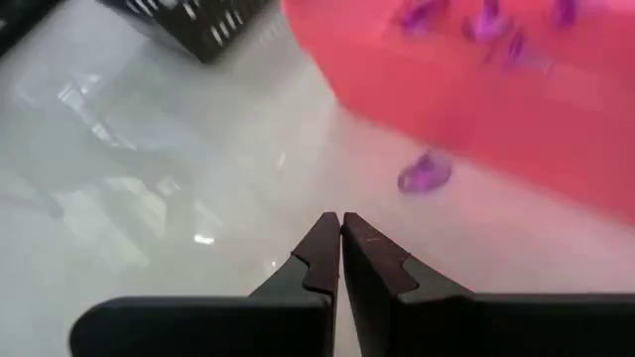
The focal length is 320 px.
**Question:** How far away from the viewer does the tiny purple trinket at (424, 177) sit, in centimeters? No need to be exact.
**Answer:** roughly 15 cm

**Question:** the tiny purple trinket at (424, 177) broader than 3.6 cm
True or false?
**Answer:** false

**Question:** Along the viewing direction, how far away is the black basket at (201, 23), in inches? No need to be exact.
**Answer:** roughly 8 in

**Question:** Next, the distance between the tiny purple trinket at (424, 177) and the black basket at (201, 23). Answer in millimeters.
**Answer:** roughly 156 mm

